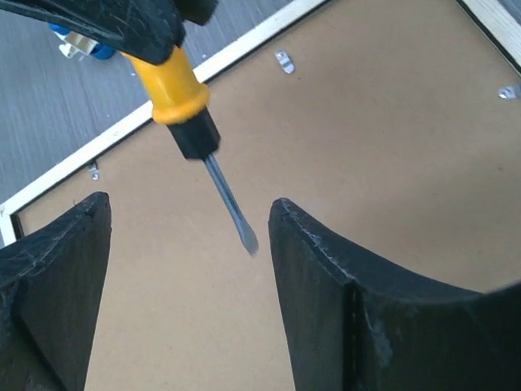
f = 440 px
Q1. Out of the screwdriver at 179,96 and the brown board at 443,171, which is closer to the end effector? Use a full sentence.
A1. When the screwdriver at 179,96 and the brown board at 443,171 are compared by distance to the fingertips, the closer is the screwdriver.

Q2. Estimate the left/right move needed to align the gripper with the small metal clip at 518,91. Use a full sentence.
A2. Seen from the wrist camera, the small metal clip at 518,91 is offset from the fingertips by 202 mm right.

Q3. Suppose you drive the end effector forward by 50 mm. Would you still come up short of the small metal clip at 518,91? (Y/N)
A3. Y

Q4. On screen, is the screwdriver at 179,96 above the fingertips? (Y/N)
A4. Y.

